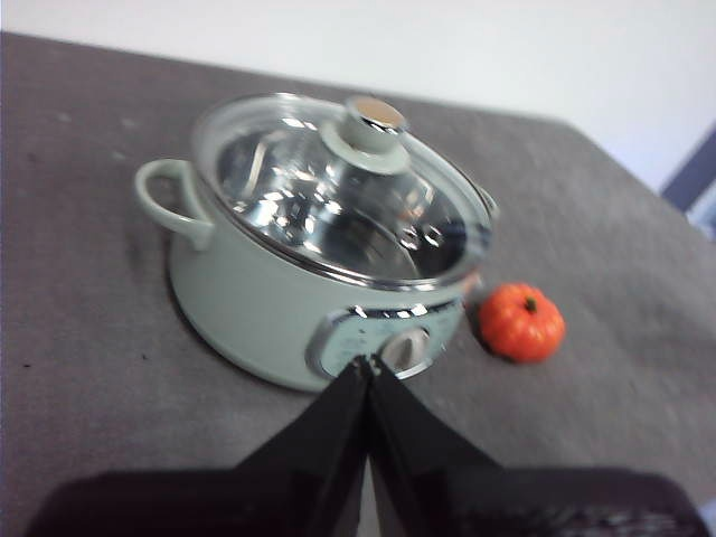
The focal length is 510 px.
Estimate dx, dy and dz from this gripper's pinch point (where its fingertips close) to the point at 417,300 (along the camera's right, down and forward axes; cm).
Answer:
(3.4, -0.6, 20.0)

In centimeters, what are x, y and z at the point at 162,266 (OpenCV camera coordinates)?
(-17.9, -0.2, 44.9)

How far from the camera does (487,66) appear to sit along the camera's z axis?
1017 mm

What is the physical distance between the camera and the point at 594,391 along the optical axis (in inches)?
20.66

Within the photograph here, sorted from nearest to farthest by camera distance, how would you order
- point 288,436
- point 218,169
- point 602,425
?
point 288,436 < point 218,169 < point 602,425

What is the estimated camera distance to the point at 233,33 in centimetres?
77.1

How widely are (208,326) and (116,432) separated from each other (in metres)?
0.089

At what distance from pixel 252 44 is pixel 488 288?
530 mm

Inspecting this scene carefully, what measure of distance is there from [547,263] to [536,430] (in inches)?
11.08

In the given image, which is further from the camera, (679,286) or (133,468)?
(679,286)

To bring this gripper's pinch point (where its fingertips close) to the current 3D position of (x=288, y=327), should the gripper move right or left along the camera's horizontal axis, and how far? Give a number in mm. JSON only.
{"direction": "left", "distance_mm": 51}

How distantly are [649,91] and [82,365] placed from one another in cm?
137.5

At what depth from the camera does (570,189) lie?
0.891 m

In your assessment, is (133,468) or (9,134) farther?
(9,134)

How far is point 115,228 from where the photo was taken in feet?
1.519

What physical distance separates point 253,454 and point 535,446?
417 mm

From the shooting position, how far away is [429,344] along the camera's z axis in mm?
366

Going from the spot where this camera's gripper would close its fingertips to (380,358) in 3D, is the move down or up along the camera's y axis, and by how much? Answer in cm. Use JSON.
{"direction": "down", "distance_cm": 3.5}

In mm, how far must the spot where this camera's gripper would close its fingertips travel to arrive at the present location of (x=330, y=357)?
213

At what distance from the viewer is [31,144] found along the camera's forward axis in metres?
0.509

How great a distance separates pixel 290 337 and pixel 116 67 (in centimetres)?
53.3

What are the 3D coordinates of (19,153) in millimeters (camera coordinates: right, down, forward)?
(-335, -112, 493)

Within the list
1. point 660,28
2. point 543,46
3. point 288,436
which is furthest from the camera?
point 660,28

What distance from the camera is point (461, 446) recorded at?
8.5 centimetres

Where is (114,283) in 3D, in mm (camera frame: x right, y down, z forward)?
(-206, 12, 418)

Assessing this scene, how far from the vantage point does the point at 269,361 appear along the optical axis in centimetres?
35.9

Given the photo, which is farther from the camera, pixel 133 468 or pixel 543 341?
pixel 543 341
